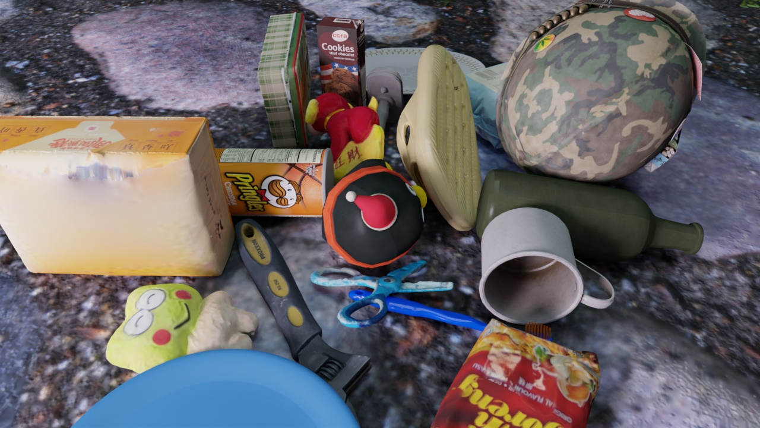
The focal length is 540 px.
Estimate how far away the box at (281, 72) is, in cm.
74.0
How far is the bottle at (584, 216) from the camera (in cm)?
52.9
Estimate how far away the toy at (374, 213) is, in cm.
50.8
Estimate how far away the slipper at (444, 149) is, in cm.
62.7
